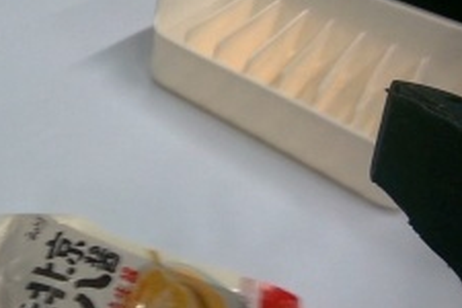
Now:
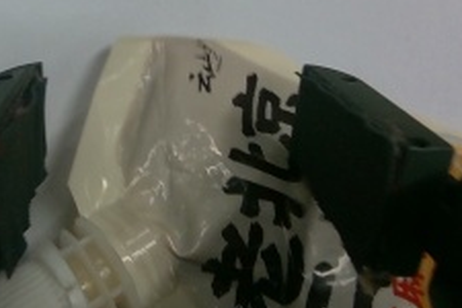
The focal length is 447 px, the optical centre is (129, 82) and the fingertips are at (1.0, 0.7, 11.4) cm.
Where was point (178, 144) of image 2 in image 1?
[11, 268]
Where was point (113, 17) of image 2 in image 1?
out of view
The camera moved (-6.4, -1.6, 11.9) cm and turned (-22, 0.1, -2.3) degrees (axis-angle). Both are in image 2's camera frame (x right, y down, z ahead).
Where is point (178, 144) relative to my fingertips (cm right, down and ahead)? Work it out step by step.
Match in image 1: (11, 268)
Lens distortion: small
Corrected for the turn = (11, 268) rotated by (22, -0.1, 2.3) degrees = (16, 82)
Parallax in x = 16 - 178 = -162 px
Pixels from centre = 16 - 129 = -113 px
Depth = (focal length · move right - pixels from centre · move ahead) / parallax = (447 · (-6.4) - (-113) · 11.9) / (-162) = (-2860.8 - (-1344.7)) / (-162) = -1516.1 / (-162) = 9.4 cm
Right of the camera = (x - centre x) · depth / focal length = (178 - 129) · 9.4 / 447 = 1.0 cm
Down from the camera = (y - centre y) · depth / focal length = (144 - 82) · 9.4 / 447 = 1.3 cm
From the fingertips = (right, down, depth) - fingertips = (1.0, 1.3, 9.4) - (1.0, 0.7, 11.4) = (0.0, 0.6, -2.0) cm
Between the fingers? yes
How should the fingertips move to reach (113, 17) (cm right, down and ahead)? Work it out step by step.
Match in image 1: out of view, so can't triangulate
Depth by eye ≈ 13.9 cm
Right of the camera = (x - centre x) · depth / focal length = (113 - 129) · 13.9 / 447 = -0.5 cm
Down from the camera = (y - centre y) · depth / focal length = (17 - 82) · 13.9 / 447 = -2.0 cm
From the fingertips = (right, down, depth) - fingertips = (-0.5, -2.0, 13.9) - (1.0, 0.7, 11.4) = (-1.5, -2.7, 2.5) cm
Between the fingers? no
